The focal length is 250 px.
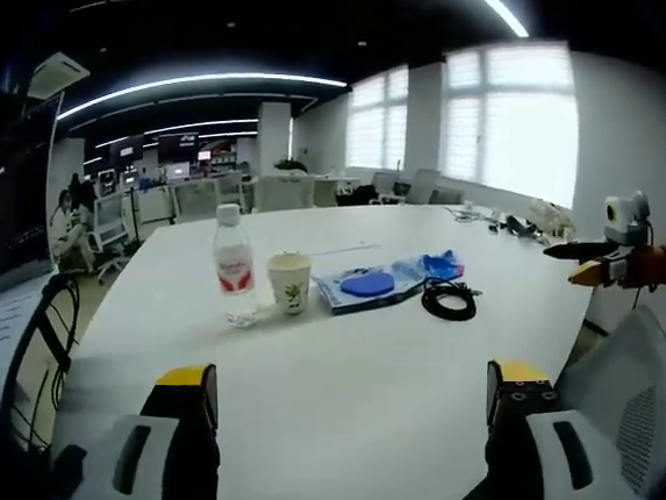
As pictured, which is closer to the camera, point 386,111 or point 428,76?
point 428,76

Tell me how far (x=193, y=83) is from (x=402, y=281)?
5244mm

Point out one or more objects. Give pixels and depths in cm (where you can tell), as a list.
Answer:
- paper cup (289,284): 35.7 cm
- crinkly blue bag (442,265): 55.2 cm
- flat packet (369,286): 45.1 cm
- bottle (231,280): 31.3 cm
- coiled black cable (449,299)

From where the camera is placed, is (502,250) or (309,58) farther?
(309,58)

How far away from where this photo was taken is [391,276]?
19.38 inches

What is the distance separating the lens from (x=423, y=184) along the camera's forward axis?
222.2cm

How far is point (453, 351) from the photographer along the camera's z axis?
295mm

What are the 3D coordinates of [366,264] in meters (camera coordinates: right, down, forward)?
(0.080, 0.034, 0.582)

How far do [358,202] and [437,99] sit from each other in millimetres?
1766

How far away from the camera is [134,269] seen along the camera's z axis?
20.00 inches

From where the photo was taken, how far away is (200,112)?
190.47 inches

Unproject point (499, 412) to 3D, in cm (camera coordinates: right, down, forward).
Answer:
(6.0, 5.9, 6.0)

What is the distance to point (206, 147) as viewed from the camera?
5.382 metres

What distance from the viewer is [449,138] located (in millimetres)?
2561

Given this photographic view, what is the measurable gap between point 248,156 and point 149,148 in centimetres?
274.1

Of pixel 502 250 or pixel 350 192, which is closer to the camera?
pixel 502 250

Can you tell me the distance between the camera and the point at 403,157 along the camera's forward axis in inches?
131.74

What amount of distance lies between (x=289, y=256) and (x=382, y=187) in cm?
296.0
